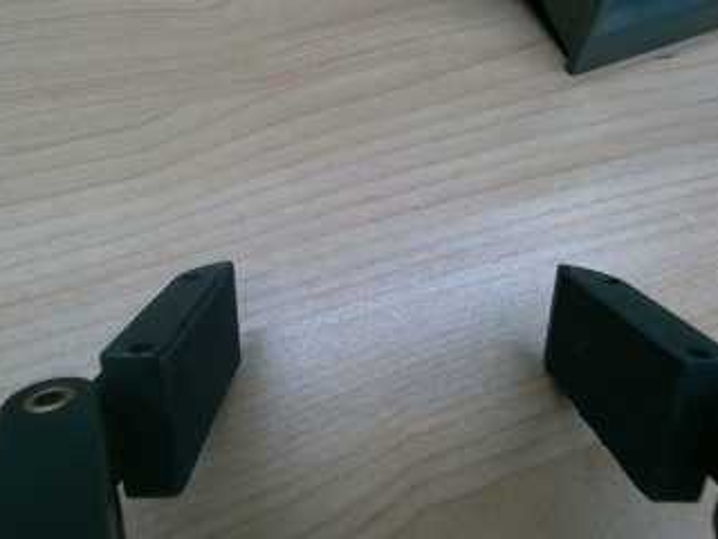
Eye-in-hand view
Camera-to-spot at [546, 43] range?
A. 97 mm B. 162 mm
B.
Which of the spot at [526, 142] and the spot at [456, 506] is at the greater distance from the camera?
A. the spot at [456, 506] B. the spot at [526, 142]
B.
Which one is farther, camera-wise: the spot at [131, 266] or the basket at [656, 28]?
A. the spot at [131, 266] B. the basket at [656, 28]
B.
How far off is the spot at [63, 439] from whoever took this picture?
A. 22 mm B. 54 mm C. 35 mm D. 85 mm
B.
